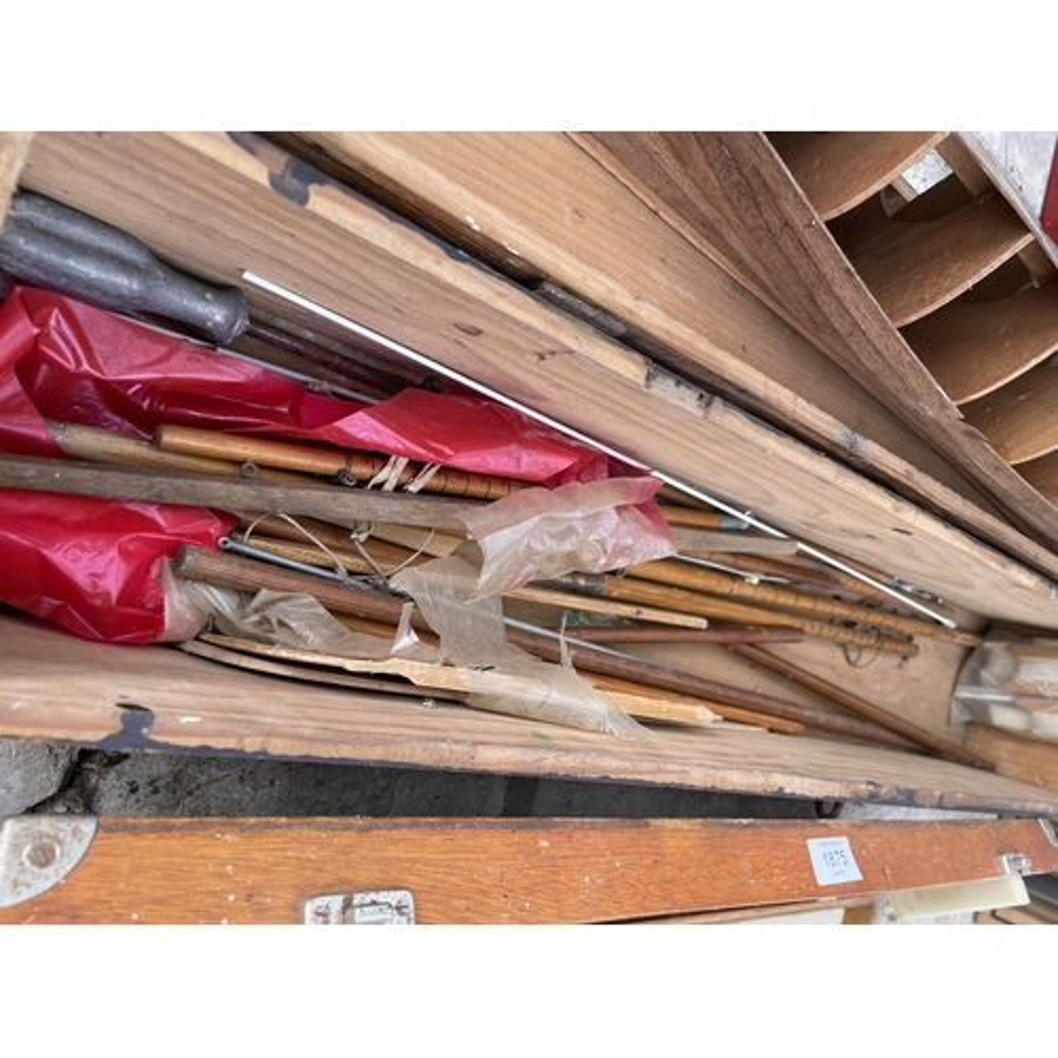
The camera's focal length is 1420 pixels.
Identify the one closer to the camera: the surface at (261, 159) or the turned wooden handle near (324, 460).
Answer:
surface at (261, 159)
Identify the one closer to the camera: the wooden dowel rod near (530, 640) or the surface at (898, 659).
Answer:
wooden dowel rod near (530, 640)
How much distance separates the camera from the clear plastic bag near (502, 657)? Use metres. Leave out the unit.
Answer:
1.30
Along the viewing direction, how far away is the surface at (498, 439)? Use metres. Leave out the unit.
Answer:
1.27
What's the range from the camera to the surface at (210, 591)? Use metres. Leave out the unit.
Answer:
1.25
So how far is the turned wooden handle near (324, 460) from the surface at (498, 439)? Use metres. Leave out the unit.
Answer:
0.15
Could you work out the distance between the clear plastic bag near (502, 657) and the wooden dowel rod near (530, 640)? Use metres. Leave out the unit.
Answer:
0.10
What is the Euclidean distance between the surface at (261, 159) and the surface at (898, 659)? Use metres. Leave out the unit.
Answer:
1.23
